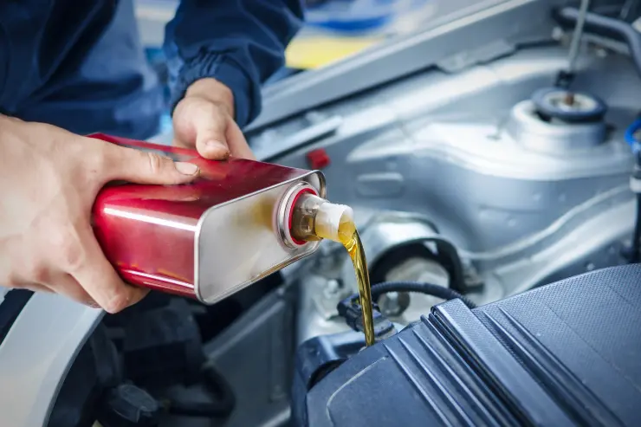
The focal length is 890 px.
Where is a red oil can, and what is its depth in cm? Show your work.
Location: (203, 224)
Edge pixels: (95, 235), (324, 197)
Span in pixels = √((324 - 95)² + (235 - 197)²) = 232 px
True span ≈ 16.5 cm
Depth = focal length × true span / span in pixels = 890 × 16.5 / 232 = 63.3 cm
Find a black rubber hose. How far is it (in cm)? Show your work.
Location: (419, 290)
Edge pixels: (372, 286), (475, 305)
Span in pixels = √((475 - 372)² + (305 - 286)²) = 105 px
True span ≈ 9.5 cm
Depth = focal length × true span / span in pixels = 890 × 9.5 / 105 = 80.5 cm
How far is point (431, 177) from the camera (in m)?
1.06
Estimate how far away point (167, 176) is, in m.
0.65
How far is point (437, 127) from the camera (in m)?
1.09
